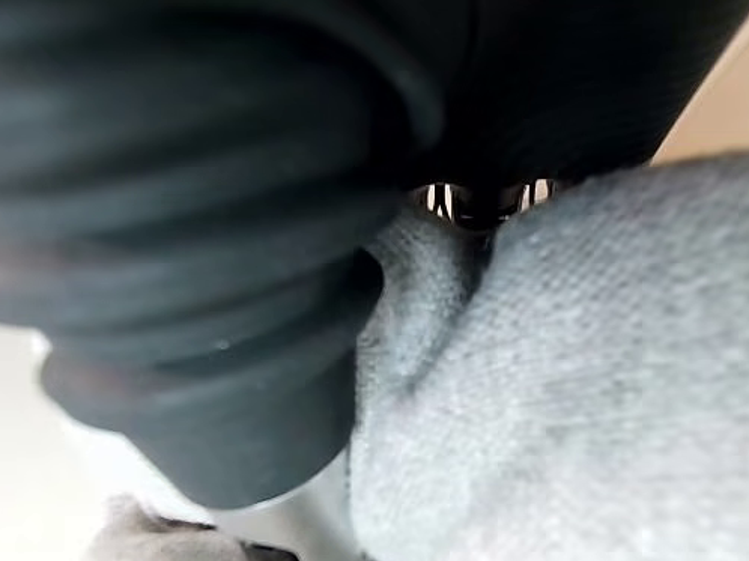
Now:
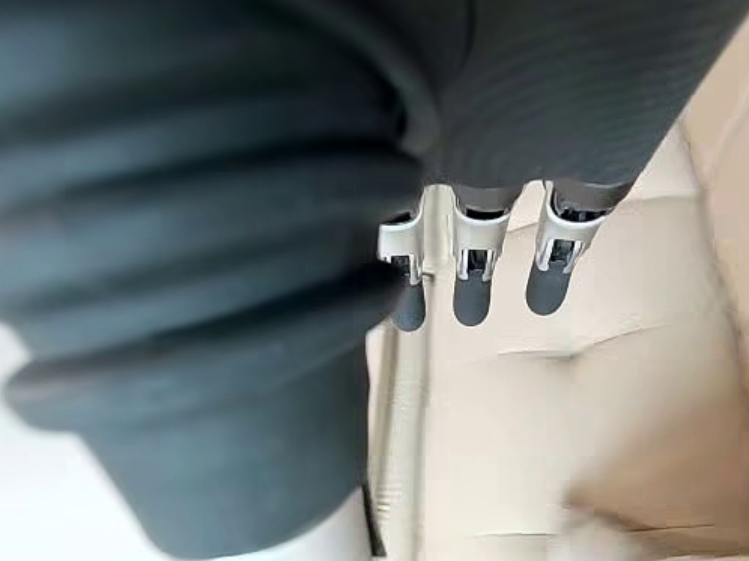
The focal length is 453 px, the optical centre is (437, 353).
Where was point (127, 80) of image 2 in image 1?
on the gripper
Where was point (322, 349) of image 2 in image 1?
on the gripper
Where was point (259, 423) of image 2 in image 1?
on the gripper
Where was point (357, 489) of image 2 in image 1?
on the gripper
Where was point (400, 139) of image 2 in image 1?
on the gripper
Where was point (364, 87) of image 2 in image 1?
on the gripper
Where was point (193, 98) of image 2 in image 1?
on the gripper
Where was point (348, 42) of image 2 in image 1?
on the gripper
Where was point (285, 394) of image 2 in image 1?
on the gripper
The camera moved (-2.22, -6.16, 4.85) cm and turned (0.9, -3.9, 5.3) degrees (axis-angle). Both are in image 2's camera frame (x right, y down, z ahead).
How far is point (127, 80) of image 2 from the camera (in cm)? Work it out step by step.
Same point in image 1: it moves with the camera, so can't triangulate
Depth by eye ≈ 3.7 cm
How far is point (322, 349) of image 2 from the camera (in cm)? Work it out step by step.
Same point in image 1: it moves with the camera, so can't triangulate
Depth by eye ≈ 5.7 cm
